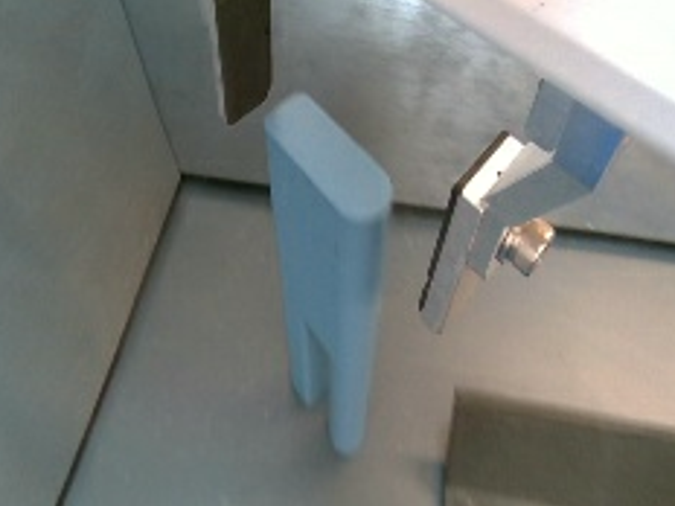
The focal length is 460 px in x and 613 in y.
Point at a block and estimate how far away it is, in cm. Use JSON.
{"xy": [330, 202], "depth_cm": 14.3}
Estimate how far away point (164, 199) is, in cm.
34.1
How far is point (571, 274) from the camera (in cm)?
30.6
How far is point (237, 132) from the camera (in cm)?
34.5
